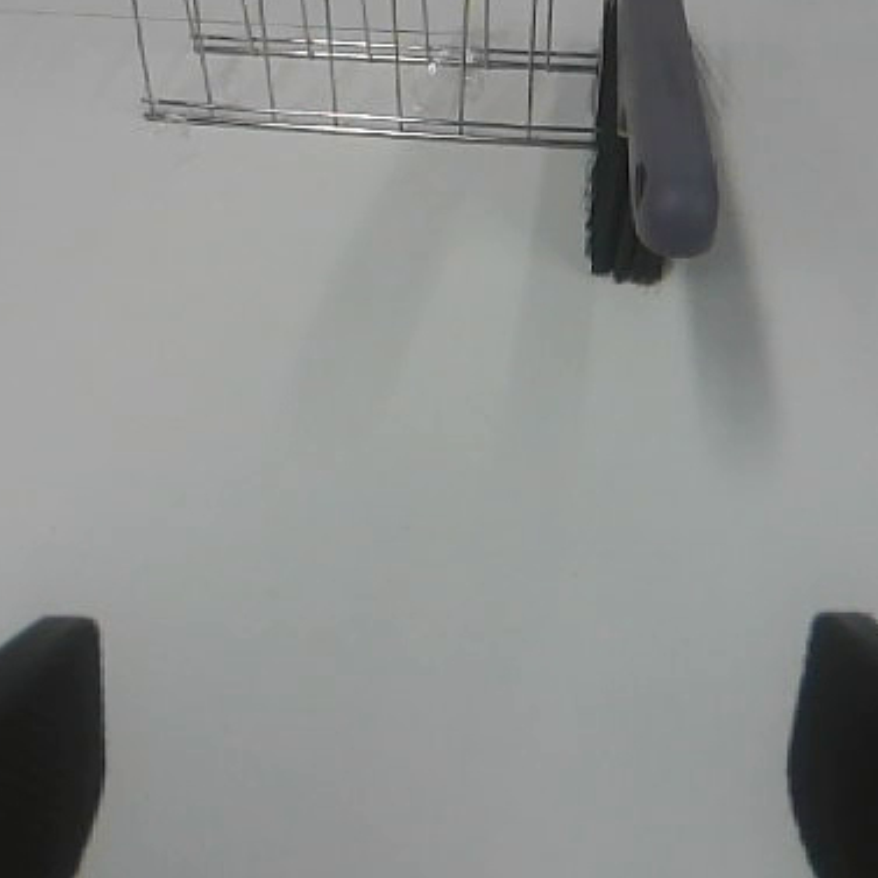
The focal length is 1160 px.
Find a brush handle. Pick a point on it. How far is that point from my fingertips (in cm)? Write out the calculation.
Where the fingertips would meet: pixel (449, 695), depth ≈ 12.0 cm
Brush handle: pixel (671, 166), depth ≈ 39.2 cm
Forward = object depth - fingertip depth = 39.2 - 12.0 = 27.2 cm
Right of the fingertips ≈ 7.5 cm
Down from the fingertips ≈ -10.7 cm
Distance = √(forward² + right² + down²) = √(27.2² + 7.5² + (-10.7)²) = 30.2 cm
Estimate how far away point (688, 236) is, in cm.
38.1
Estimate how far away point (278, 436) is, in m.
0.498
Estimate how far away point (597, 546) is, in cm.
45.3
